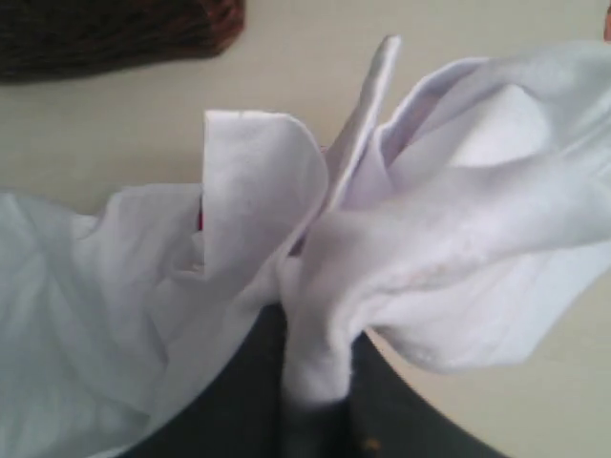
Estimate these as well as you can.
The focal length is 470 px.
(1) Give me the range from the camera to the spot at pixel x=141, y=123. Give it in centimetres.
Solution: ~34.6 cm
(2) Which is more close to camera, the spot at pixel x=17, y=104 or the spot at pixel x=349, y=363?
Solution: the spot at pixel x=349, y=363
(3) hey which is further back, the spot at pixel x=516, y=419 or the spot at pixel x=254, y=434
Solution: the spot at pixel x=516, y=419
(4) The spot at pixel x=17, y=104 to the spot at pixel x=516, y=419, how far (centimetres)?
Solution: ~44.3 cm
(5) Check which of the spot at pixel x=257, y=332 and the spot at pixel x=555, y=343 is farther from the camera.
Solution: the spot at pixel x=555, y=343
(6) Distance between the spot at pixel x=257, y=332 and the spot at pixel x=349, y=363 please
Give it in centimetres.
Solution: ~2.2 cm
